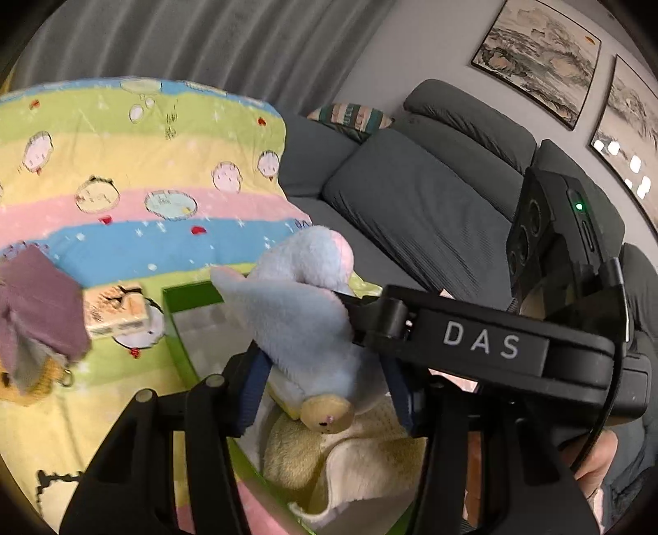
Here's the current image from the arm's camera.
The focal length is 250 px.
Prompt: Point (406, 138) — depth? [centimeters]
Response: About 76.6 cm from the camera.

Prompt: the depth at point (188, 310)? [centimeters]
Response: 20.9 cm from the camera.

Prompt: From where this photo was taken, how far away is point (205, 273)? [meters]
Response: Its depth is about 0.305 m.

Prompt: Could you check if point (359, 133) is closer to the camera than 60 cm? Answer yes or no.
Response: no

